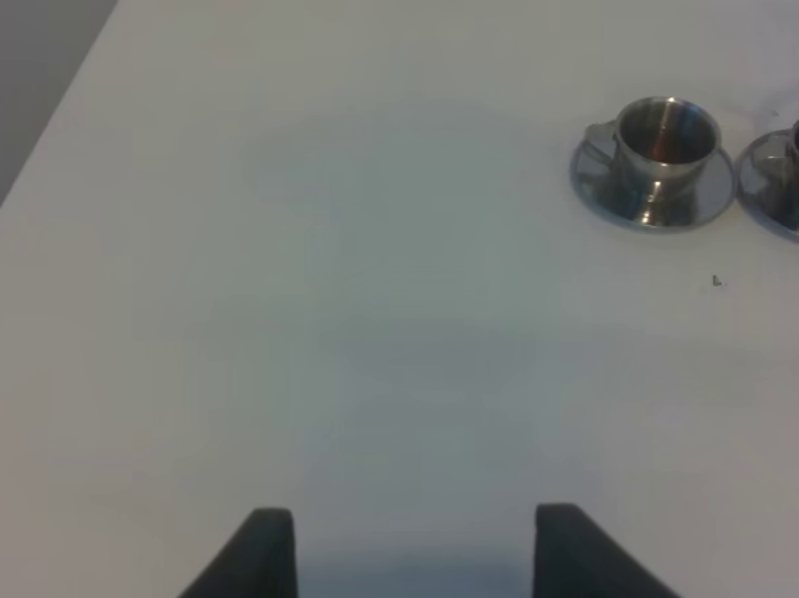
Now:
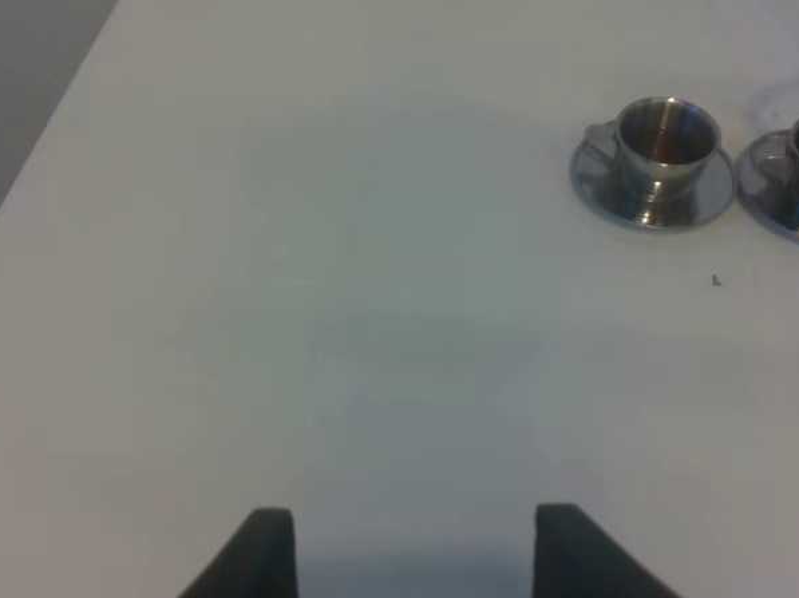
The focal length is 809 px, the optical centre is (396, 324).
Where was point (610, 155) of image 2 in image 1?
[610, 155]
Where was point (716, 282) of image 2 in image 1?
[716, 282]
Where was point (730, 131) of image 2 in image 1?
[730, 131]
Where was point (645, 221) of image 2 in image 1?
[646, 221]
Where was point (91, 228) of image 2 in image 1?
[91, 229]
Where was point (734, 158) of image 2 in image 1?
[734, 158]
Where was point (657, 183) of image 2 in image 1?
[657, 183]
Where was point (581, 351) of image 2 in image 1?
[581, 351]
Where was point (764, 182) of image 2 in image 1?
[765, 182]
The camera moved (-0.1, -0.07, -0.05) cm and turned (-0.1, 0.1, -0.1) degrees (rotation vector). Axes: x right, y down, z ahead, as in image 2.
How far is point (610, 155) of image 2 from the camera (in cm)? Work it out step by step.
Same point in image 1: (610, 155)
Lens distortion: small
Corrected for the turn = (610, 155) rotated by (0.1, -0.1, 0.1) degrees = (609, 154)
Parallax in x = 609 - 610 = -1 px, too small to triangulate
Depth by eye ≈ 38.8 cm
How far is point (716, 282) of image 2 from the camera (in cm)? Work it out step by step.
Same point in image 1: (716, 282)
Lens distortion: small
Corrected for the turn = (716, 282) rotated by (0.1, -0.1, 0.1) degrees = (714, 281)
Parallax in x = 714 - 716 = -2 px, too small to triangulate
Depth by eye ≈ 36.4 cm
